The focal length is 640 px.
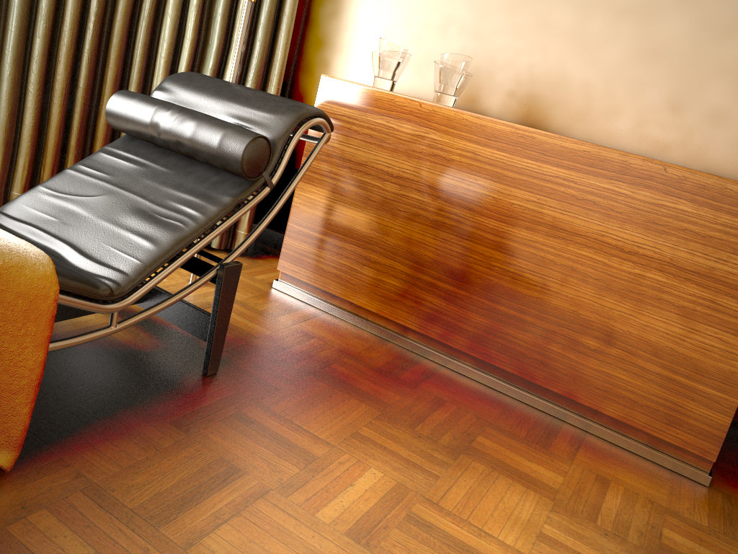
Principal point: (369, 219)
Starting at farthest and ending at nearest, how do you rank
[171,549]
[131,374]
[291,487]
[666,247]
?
1. [666,247]
2. [131,374]
3. [291,487]
4. [171,549]

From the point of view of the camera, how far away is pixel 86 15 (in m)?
2.66

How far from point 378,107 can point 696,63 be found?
113 cm

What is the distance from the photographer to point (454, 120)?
222 centimetres

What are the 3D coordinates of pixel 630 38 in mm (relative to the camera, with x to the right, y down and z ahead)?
(959, -664, 2336)

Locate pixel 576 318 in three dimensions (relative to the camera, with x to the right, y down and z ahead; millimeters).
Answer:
(672, 320, 2063)

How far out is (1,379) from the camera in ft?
3.99

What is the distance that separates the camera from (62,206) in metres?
1.74

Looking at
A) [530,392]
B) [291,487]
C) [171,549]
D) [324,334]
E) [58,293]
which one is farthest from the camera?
[324,334]

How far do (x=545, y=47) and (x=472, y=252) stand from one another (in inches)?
35.1

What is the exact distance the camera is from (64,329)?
6.16 feet

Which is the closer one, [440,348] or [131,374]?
[131,374]

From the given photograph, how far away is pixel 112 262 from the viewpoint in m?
1.55

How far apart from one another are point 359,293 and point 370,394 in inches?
21.7

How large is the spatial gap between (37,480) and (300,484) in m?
0.54

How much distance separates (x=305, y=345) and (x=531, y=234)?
0.85 m

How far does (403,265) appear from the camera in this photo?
235 cm

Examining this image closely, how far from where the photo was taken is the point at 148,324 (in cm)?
205

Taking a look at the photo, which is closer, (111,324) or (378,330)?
(111,324)

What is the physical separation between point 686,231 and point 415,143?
93 centimetres

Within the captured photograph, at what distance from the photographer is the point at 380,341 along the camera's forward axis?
2386mm

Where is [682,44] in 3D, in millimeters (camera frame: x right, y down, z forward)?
(1113, -621, 2257)

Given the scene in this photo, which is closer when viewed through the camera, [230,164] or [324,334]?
[230,164]
